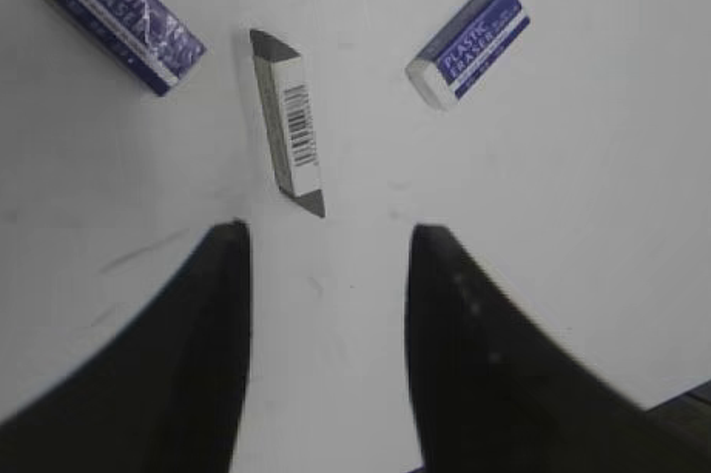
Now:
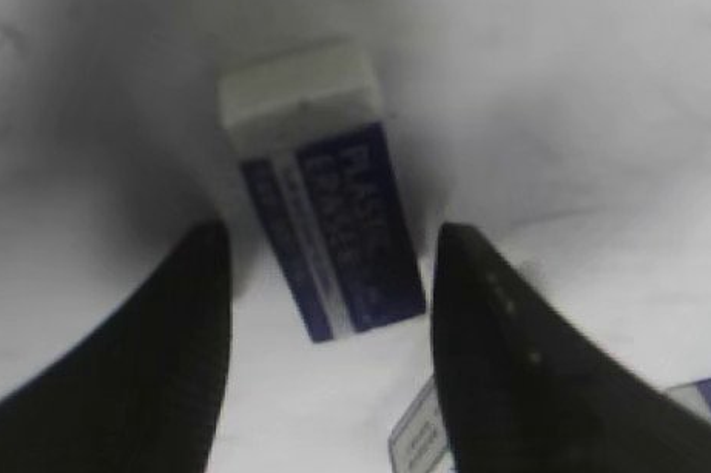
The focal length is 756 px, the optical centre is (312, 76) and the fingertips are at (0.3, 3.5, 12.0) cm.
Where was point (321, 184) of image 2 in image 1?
out of view
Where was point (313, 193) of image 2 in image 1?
out of view
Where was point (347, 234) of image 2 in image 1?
[129, 14]
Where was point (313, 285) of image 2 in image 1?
[136, 56]
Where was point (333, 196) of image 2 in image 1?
out of view
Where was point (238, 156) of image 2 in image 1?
out of view
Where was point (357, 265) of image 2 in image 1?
[147, 31]
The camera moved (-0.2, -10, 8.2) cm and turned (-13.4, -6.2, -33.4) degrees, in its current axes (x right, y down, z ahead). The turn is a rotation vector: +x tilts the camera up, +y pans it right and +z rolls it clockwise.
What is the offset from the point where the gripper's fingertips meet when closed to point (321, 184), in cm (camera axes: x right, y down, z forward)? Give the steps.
In image 1: out of view, so can't triangulate
Depth ≈ 10.4 cm
Right of the camera = (x - centre x) × depth / focal length = (321 - 312) × 10.4 / 756 = 0.1 cm
Down from the camera = (y - centre y) × depth / focal length = (184 - 76) × 10.4 / 756 = 1.5 cm
Offset = (right, down, depth) - fingertips = (0.1, 1.5, 10.4) - (0.3, 3.5, 12.0) = (-0.2, -2.0, -1.6) cm
Between the fingers? no
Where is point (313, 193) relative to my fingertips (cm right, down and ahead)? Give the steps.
In image 1: out of view, so can't triangulate
Depth ≈ 10.4 cm
Right of the camera = (x - centre x) × depth / focal length = (313 - 312) × 10.4 / 756 = 0.0 cm
Down from the camera = (y - centre y) × depth / focal length = (193 - 76) × 10.4 / 756 = 1.6 cm
Offset = (right, down, depth) - fingertips = (0.0, 1.6, 10.4) - (0.3, 3.5, 12.0) = (-0.3, -1.9, -1.6) cm
Between the fingers? no
